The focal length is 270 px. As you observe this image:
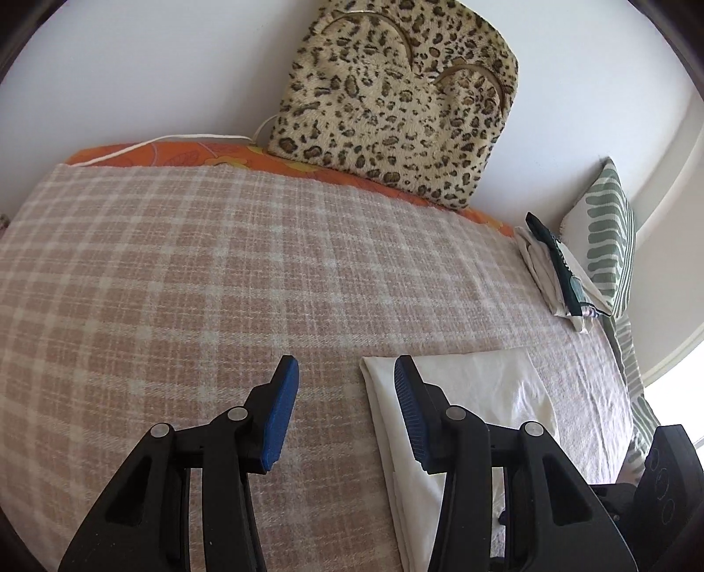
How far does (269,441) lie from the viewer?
69mm

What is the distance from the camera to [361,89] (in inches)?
11.61

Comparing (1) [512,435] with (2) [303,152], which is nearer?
(1) [512,435]

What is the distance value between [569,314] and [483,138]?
0.332 m

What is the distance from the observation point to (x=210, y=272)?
0.619 ft

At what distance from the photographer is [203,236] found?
0.677 feet

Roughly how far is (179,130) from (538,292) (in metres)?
0.656

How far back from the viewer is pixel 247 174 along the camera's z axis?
0.282 m

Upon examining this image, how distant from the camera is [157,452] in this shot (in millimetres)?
53

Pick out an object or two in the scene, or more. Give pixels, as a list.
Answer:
- green-patterned pillow [610,247]

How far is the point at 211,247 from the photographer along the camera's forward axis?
202 millimetres

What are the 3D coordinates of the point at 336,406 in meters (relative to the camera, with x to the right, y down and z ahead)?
(-0.007, 0.073, 0.163)

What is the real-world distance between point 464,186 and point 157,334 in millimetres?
478

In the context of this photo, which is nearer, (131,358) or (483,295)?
(131,358)

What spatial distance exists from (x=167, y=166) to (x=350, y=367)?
31.3 centimetres

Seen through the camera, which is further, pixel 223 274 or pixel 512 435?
pixel 223 274

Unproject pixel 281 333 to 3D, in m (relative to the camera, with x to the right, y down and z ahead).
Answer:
(-0.045, 0.028, 0.182)

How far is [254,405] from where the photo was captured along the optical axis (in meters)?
0.080
